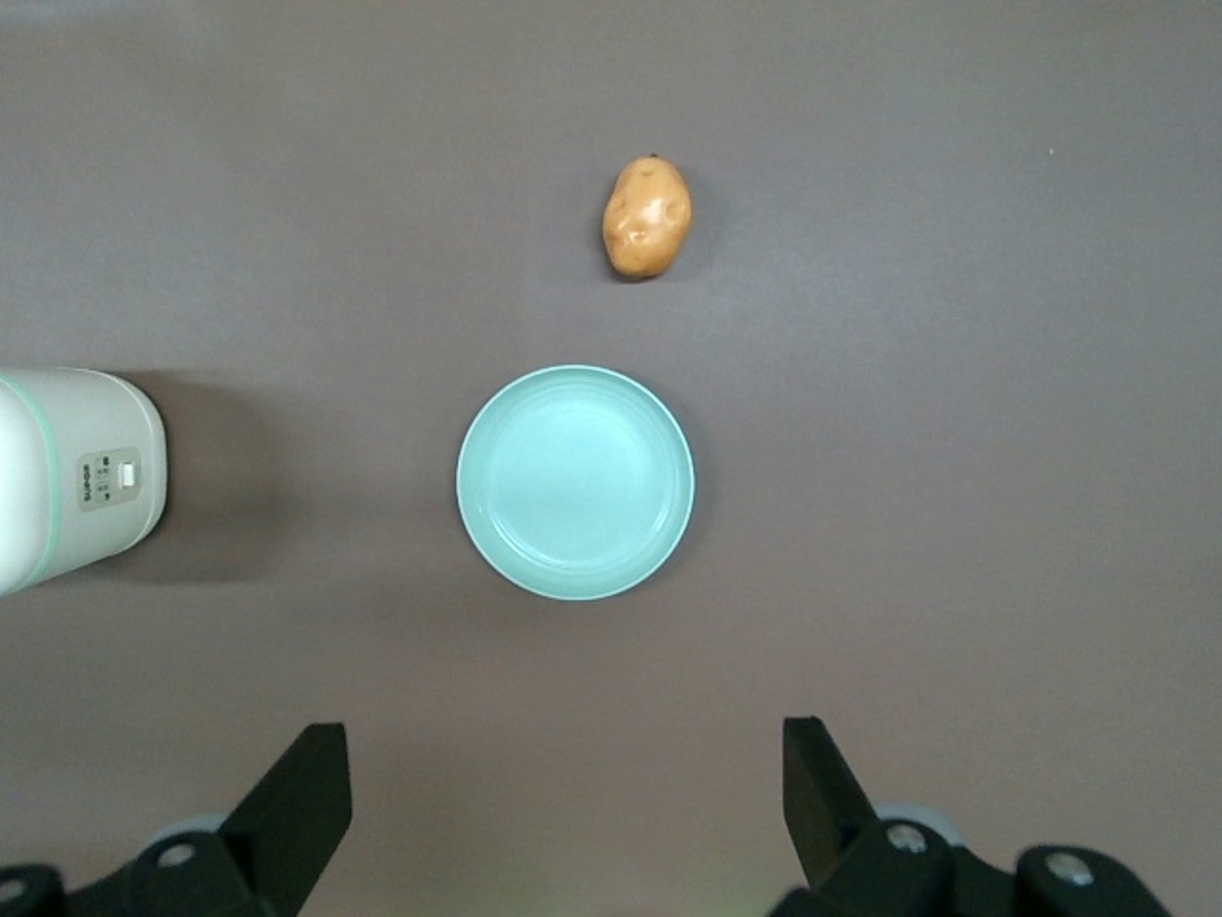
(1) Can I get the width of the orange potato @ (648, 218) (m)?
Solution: 0.065 meters
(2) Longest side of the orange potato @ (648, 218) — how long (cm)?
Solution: 9.1 centimeters
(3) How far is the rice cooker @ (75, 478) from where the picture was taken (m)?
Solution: 0.519 meters
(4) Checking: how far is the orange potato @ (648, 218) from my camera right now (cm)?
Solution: 56.1 centimeters
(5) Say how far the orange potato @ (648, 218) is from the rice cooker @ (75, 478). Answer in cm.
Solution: 45.6 centimeters
